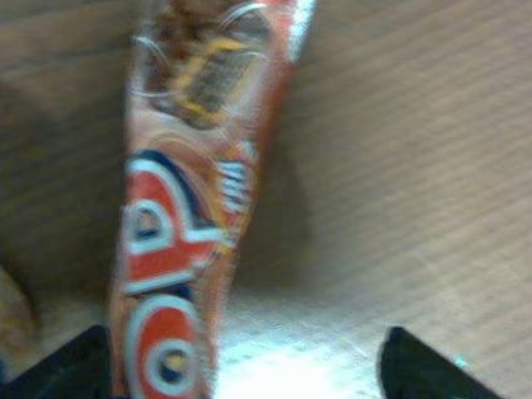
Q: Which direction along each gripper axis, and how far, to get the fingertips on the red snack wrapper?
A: 13 mm left, 29 mm up and 18 mm forward, gripper frame.
